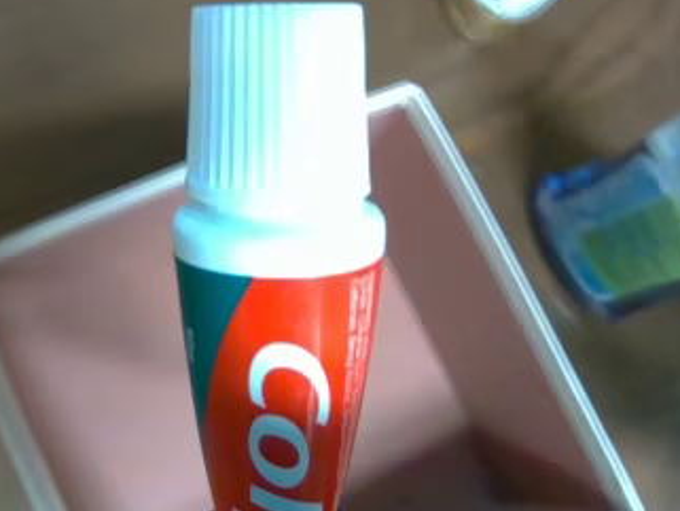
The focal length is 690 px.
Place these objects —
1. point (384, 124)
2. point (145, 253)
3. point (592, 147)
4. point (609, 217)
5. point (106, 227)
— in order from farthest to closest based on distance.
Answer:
point (592, 147) → point (609, 217) → point (145, 253) → point (384, 124) → point (106, 227)

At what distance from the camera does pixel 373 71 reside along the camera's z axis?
395 mm

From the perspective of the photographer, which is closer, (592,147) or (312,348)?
(312,348)

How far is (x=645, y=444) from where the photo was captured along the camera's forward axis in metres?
0.387

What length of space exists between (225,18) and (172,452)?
0.275 metres

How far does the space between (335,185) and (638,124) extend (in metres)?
0.430

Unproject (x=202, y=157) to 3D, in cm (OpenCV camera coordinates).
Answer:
(-1.3, -0.9, 6.3)

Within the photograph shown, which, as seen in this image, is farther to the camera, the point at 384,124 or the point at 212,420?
the point at 384,124

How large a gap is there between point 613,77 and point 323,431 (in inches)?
17.24

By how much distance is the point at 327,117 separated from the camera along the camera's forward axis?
6.2 cm

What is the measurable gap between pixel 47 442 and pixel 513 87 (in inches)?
12.64

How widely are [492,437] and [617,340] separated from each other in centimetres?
11.1

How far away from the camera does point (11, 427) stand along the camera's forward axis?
0.691 ft

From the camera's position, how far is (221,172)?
6.1 cm

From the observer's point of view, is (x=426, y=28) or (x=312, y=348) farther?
(x=426, y=28)

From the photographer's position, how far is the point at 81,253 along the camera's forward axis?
0.287 meters

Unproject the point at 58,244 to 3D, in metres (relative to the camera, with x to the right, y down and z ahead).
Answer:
(-0.106, -0.004, 0.249)

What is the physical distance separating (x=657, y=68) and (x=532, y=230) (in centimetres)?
14.9

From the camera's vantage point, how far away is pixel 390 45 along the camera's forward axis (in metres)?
0.403

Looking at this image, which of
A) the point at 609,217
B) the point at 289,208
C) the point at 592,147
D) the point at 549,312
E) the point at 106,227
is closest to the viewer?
the point at 289,208

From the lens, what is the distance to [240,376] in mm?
62

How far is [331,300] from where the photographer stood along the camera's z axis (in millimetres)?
61

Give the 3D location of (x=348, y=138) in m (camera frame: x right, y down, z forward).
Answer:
(0.001, -0.010, 0.063)
